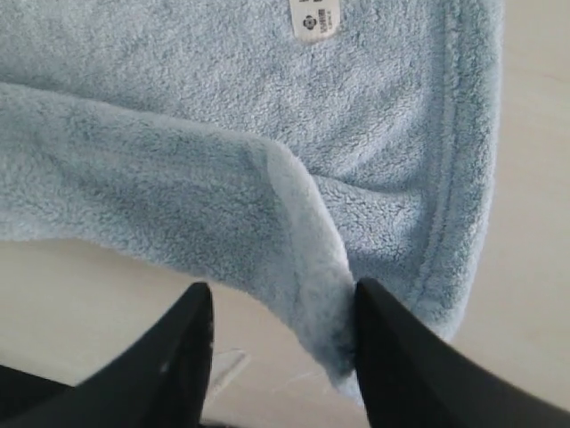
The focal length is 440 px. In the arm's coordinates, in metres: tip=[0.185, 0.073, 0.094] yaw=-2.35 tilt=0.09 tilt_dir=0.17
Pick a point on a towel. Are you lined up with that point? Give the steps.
Towel: pixel (353, 191)
Going straight down, the gripper lands at: (294, 197)
Offset right in the image ≈ 0.028 m
Offset up in the image ≈ 0.005 m
Image right, in the arm's axes = (cos(yaw), sin(yaw)) = (cos(-2.35), sin(-2.35)) = (-0.703, -0.711)
Image up, in the arm's axes = (-sin(yaw), cos(yaw)) = (0.711, -0.703)
Move = offset right × image right + offset up × image up = 0.028 × (-0.703, -0.711) + 0.005 × (0.711, -0.703) = (-0.016, -0.023) m
Target = tip + move = (0.185, 0.073) + (-0.016, -0.023) = (0.169, 0.050) m
Distance to move = √((-0.016)² + (-0.023)²) = 0.028 m
Lined up (within 0.02 m)? 0.028 ≥ 0.02, so no
